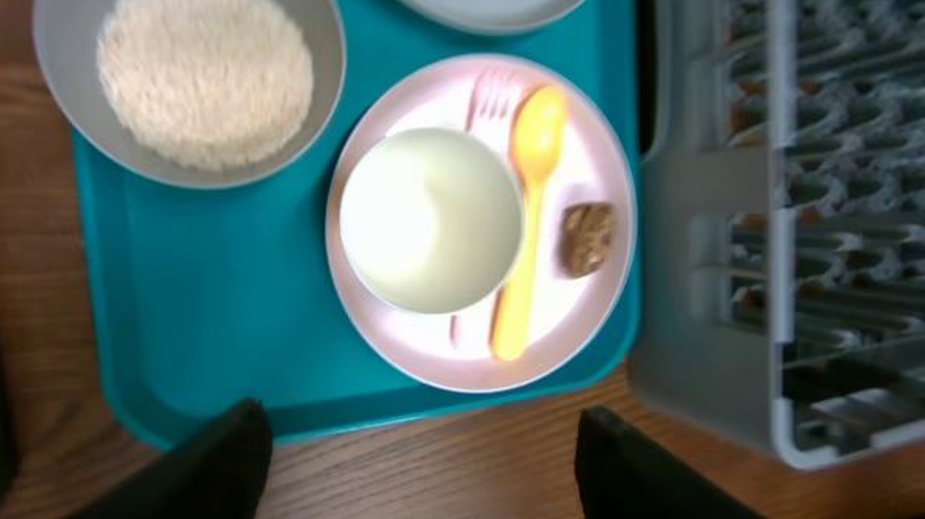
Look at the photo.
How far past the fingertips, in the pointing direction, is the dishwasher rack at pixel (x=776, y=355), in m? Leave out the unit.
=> 0.129
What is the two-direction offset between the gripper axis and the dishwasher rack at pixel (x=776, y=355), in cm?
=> 17.4 to the right, 8.6 down
